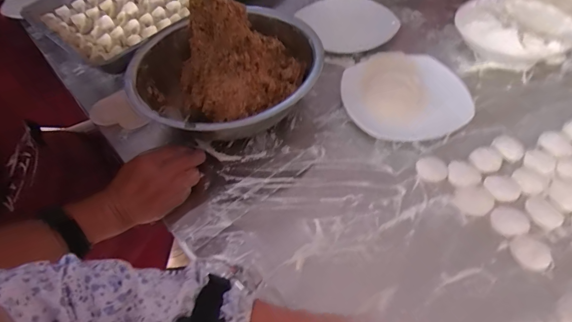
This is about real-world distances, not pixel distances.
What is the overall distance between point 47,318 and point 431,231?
0.379m

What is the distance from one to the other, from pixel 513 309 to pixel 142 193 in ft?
1.426

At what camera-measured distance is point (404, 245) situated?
16.70 inches

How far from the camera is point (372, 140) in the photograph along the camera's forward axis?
526mm

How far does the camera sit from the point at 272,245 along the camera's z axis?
0.435 metres

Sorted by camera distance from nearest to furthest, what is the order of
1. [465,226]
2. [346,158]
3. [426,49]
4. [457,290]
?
[457,290] < [465,226] < [346,158] < [426,49]

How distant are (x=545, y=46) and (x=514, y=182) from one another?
0.232m

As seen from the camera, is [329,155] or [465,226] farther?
[329,155]

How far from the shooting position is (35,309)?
9.27 inches

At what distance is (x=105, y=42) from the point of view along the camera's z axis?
73.5cm

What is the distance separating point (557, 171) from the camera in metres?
0.467

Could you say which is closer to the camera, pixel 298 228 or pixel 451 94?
pixel 298 228

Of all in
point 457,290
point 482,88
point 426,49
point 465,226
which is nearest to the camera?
point 457,290

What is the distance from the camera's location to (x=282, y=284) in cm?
40.8

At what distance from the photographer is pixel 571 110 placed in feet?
1.756

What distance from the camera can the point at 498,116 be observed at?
538 mm

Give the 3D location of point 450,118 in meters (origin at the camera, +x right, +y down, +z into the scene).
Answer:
(0.234, -0.061, 0.523)

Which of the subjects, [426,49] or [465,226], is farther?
[426,49]

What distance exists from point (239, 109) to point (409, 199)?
25.4 centimetres

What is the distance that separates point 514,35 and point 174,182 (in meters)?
0.536

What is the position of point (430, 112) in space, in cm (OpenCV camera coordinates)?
(21.1, -7.0, 53.4)

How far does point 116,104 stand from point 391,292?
512 millimetres

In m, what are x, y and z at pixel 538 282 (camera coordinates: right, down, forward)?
(0.264, 0.126, 0.389)
